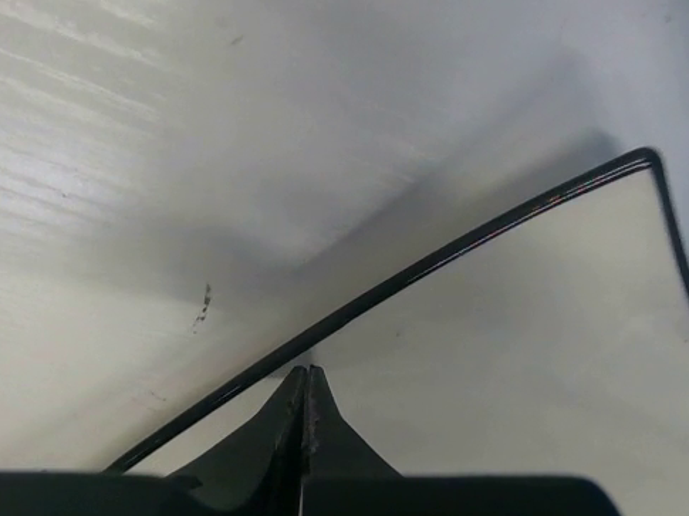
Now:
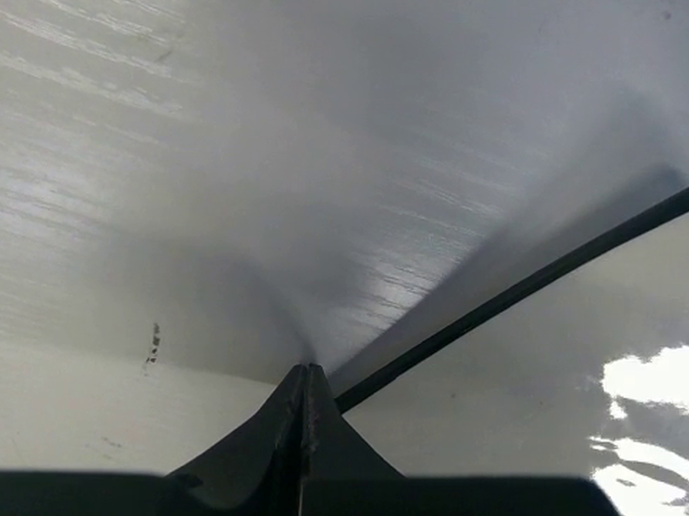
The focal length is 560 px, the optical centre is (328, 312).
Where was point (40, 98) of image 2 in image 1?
[122, 76]
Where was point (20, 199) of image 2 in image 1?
[95, 167]
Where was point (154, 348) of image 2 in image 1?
[204, 308]
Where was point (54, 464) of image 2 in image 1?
[103, 417]
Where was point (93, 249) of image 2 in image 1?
[157, 214]
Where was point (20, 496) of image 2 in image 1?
on the gripper
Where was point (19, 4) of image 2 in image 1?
out of view
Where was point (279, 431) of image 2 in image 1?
on the gripper
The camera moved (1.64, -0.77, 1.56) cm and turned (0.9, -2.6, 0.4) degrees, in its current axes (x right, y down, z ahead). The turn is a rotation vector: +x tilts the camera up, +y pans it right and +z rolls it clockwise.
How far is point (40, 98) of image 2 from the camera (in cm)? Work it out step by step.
Same point in image 1: (122, 76)
Lens distortion: small
With the camera's turn undone = (122, 76) rotated by (-0.9, 2.6, -0.4) degrees = (150, 91)
Shift in x = 150 − 40 = 110 px
Pixels from centre = 150 − 328 = -178 px
Depth = (focal length × move right − pixels from centre × move ahead) / shift = (560 × 1.64 − (-178) × 1.56) / 110 = (918.4 − (-277.68)) / 110 = 1196.08 / 110 = 10.9 cm
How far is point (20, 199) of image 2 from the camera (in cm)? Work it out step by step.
Same point in image 1: (95, 167)
Lens distortion: small
With the camera's turn undone = (95, 167) rotated by (-0.9, 2.6, -0.4) degrees = (124, 180)
Shift in x = 124 − 20 = 104 px
Pixels from centre = 124 − 328 = -204 px
Depth = (focal length × move right − pixels from centre × move ahead) / shift = (560 × 1.64 − (-204) × 1.56) / 104 = (918.4 − (-318.24)) / 104 = 1236.64 / 104 = 11.9 cm
